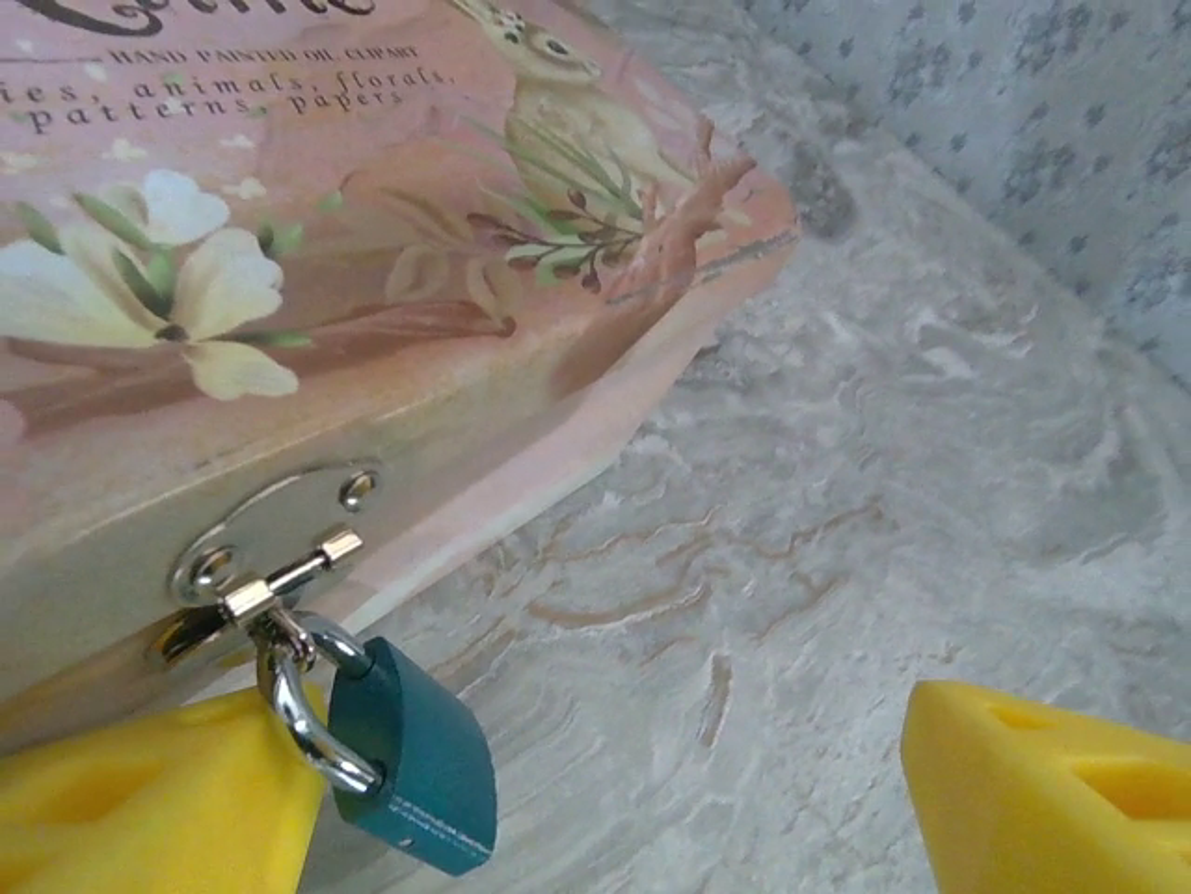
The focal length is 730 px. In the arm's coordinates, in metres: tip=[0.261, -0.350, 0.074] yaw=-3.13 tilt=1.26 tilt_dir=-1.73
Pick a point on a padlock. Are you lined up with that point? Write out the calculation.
Padlock: pixel (425, 764)
Where the gripper would land if lowered vertically: (453, 835)
Error right in the picture ≈ -0.021 m
Error up in the picture ≈ -0.008 m (measured in the arm's xy plane; from this camera angle, the point appears above the landing spot)
Picture right, in the arm's axes = (cos(yaw), sin(yaw)) = (cos(-3.13), sin(-3.13)) = (-1.000, -0.012)
Picture up, in the arm's axes = (-sin(yaw), cos(yaw)) = (0.012, -1.000)
Move = error right · picture right + error up · picture up = -0.021 · (-1.000, -0.012) + (-0.008) · (0.012, -1.000) = (0.021, 0.008) m
New position = tip + move = (0.261, -0.350) + (0.021, 0.008) = (0.282, -0.342) m
Distance to move = √(0.021² + 0.008²) = 0.022 m
Lined up (within 0.02 m)? 0.022 ≥ 0.02, so no
